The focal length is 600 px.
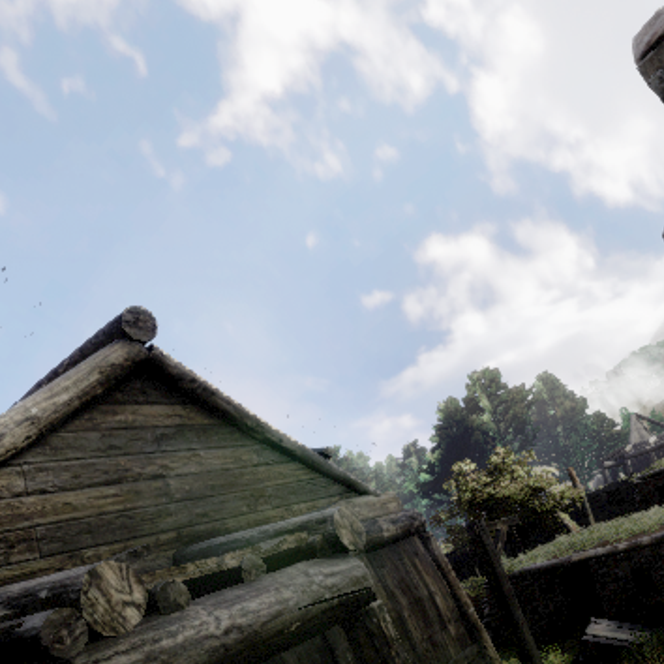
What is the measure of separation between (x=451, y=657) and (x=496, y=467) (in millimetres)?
24051

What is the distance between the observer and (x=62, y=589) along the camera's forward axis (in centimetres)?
363

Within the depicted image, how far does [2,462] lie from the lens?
19.2 ft

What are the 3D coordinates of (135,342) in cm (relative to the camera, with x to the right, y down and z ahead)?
(-222, 17, 738)

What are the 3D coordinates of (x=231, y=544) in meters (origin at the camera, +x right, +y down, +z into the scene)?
(-0.99, 2.15, 5.95)

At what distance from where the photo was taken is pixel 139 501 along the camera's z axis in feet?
22.0

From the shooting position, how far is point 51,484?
6114 millimetres

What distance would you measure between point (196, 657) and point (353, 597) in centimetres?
161

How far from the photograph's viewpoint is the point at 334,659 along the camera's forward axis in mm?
7074

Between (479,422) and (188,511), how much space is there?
138ft

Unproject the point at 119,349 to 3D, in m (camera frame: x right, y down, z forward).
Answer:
(-2.35, 0.25, 7.18)

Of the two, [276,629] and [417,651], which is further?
[417,651]

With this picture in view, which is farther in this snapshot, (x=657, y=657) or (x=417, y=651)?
(x=657, y=657)

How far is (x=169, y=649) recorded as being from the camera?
11.7 feet

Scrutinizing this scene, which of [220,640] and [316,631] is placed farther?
[316,631]

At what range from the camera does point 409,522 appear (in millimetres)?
9756

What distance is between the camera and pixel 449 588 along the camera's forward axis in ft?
31.4

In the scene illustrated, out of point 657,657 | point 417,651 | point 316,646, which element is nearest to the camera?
point 316,646

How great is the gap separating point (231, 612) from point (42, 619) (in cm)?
122

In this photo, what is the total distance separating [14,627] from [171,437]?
409cm

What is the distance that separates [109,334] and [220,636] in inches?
177

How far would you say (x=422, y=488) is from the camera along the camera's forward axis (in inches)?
1975

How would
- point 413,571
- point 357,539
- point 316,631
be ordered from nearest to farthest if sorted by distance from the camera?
point 316,631 < point 357,539 < point 413,571
